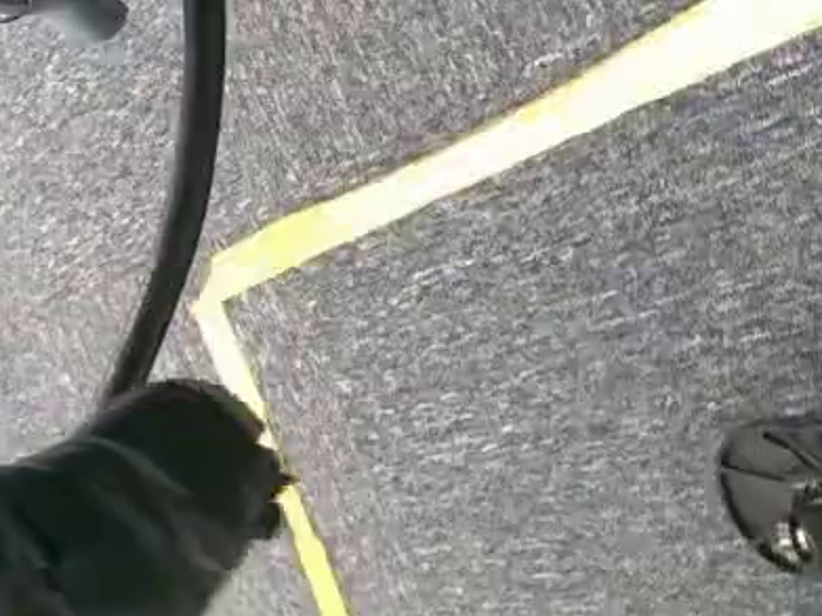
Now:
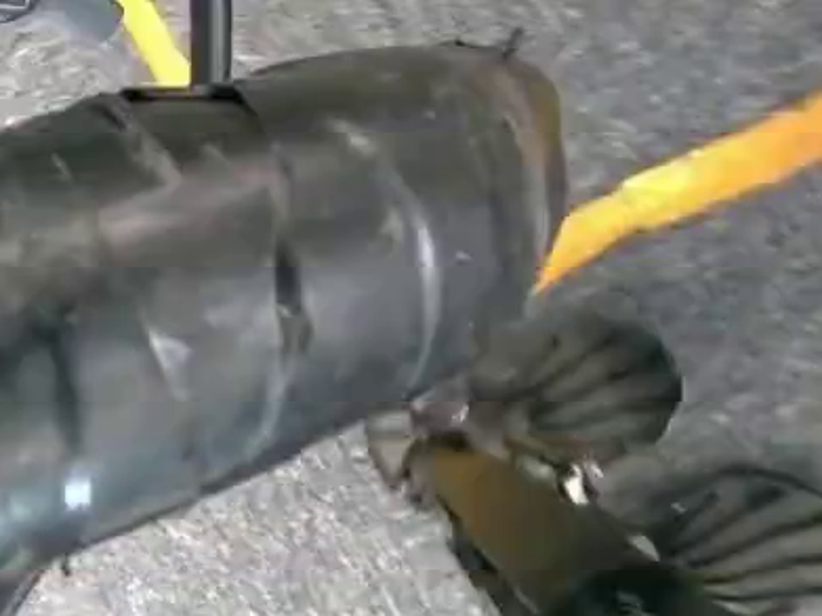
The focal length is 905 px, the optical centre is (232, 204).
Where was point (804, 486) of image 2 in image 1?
out of view
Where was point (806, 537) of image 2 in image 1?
out of view
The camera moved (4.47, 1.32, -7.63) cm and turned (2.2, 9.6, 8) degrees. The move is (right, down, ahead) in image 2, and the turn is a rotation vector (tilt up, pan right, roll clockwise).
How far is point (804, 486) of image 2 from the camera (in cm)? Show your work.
Match in image 1: out of view, so can't triangulate
Estimated depth ≈ 63.9 cm
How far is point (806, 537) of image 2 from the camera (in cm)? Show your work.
Match in image 1: out of view, so can't triangulate
Estimated depth ≈ 64.1 cm
